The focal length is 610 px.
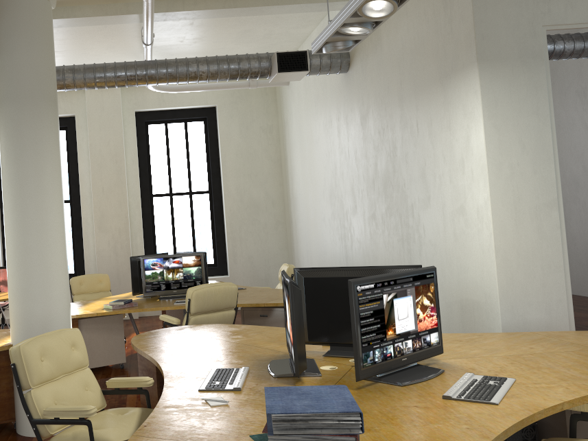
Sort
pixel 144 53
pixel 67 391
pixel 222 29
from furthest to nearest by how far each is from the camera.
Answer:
pixel 222 29 → pixel 144 53 → pixel 67 391

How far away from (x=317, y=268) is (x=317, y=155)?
5.67 meters

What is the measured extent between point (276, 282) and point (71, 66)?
613cm

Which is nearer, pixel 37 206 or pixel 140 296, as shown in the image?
pixel 37 206

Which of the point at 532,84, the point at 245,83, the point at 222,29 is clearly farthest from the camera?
the point at 245,83

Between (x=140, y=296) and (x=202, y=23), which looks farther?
(x=202, y=23)

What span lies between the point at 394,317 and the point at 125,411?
167cm

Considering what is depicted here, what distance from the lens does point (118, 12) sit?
7.16m

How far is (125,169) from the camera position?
434 inches

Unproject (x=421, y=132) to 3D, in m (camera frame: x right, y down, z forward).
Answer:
(1.19, -0.85, 6.27)

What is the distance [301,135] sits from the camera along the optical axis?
10426 mm

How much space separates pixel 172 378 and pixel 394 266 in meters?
1.52

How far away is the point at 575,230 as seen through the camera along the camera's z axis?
11838 millimetres

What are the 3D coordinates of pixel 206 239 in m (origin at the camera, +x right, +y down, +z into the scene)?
(-2.79, 0.63, 19.64)

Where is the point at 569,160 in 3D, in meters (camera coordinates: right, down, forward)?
(4.63, -1.05, 11.83)

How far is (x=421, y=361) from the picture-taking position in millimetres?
3813

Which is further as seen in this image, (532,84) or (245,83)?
(245,83)

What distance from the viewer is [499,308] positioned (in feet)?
17.3

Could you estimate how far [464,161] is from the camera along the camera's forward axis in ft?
18.2

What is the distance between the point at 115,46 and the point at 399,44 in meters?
4.39

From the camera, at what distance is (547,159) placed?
538 centimetres

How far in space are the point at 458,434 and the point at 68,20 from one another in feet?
21.4

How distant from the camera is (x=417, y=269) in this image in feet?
12.0
